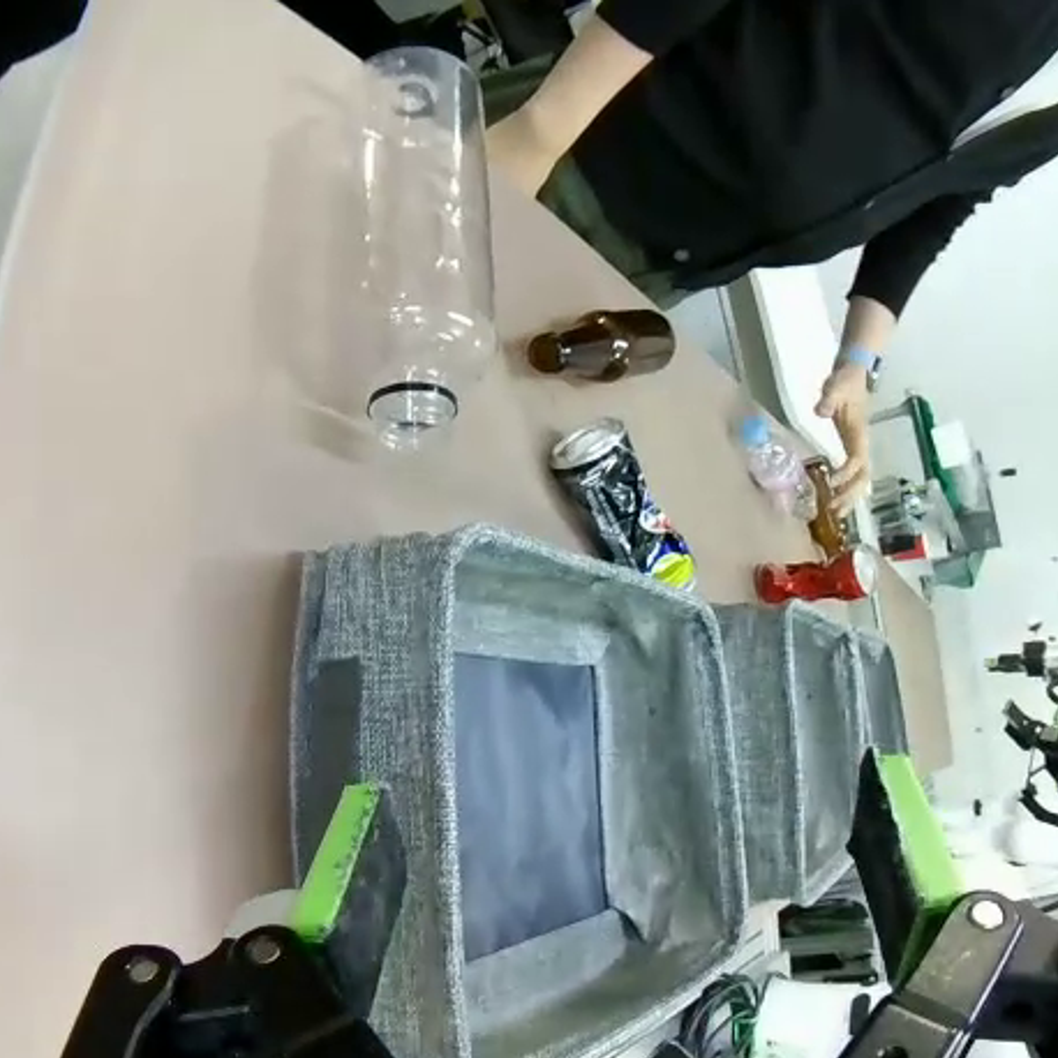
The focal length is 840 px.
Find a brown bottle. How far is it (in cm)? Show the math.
Pixel: (611, 345)
Edge pixels: (600, 313), (600, 380)
Apparent size = 380 − 313 = 67 px
True size ≈ 4.9 cm
Depth = focal length × true size ÷ apparent size = 840 × 4.9 ÷ 67 = 61.4 cm
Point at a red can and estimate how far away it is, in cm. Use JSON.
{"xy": [846, 578], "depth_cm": 78.5}
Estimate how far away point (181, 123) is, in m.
0.352
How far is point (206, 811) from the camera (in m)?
0.297
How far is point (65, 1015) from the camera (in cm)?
22.9
